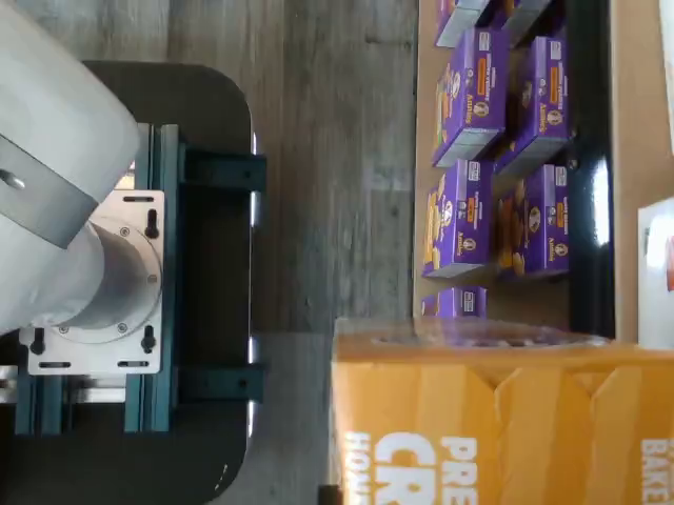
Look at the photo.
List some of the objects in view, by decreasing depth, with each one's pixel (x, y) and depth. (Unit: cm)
1. purple cracker box: [533, 239]; 87.3 cm
2. purple cracker box: [541, 133]; 85.1 cm
3. purple cracker box: [472, 91]; 84.6 cm
4. purple cracker box: [459, 236]; 82.2 cm
5. purple cracker box: [454, 302]; 81.5 cm

